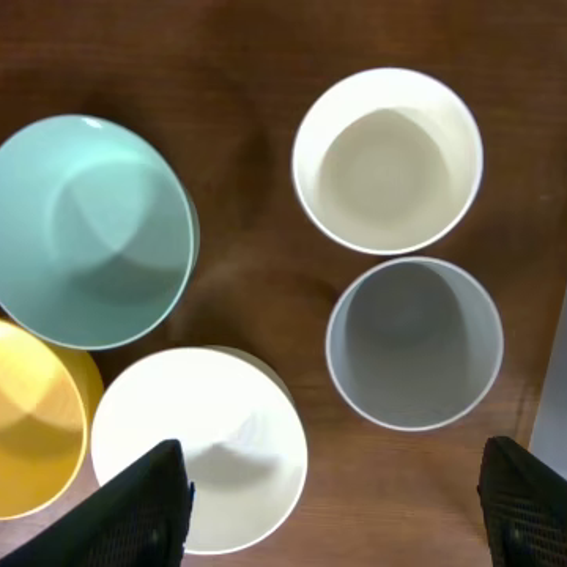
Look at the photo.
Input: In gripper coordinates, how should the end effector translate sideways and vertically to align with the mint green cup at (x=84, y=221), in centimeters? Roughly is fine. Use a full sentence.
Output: To line the gripper up with the mint green cup at (x=84, y=221) in its own frame, it should move 15 centimeters left and 3 centimeters down.
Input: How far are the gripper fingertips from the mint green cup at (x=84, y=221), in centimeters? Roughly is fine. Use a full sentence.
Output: The gap from the gripper tips to the mint green cup at (x=84, y=221) is around 27 centimeters.
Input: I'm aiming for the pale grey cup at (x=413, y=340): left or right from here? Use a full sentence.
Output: With respect to the fingers, the pale grey cup at (x=413, y=340) is located on the right.
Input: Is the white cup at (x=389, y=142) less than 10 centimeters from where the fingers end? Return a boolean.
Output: false
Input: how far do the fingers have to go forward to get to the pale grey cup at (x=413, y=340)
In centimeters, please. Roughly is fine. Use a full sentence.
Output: Looking down the gripper's axis, the fingertips are behind the pale grey cup at (x=413, y=340) by 19 centimeters.
